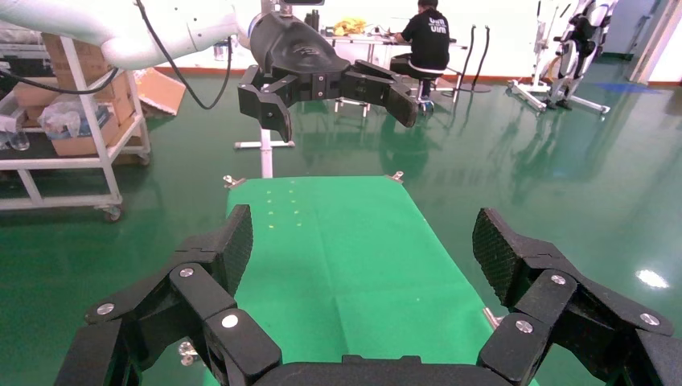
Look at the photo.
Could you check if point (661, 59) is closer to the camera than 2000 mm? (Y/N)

N

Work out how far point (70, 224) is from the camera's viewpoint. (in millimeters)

2041 mm

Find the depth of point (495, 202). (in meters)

2.635 m

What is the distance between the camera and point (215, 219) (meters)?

2.138 m

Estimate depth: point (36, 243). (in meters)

1.898 m

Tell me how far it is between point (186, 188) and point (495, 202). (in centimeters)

223.0 cm

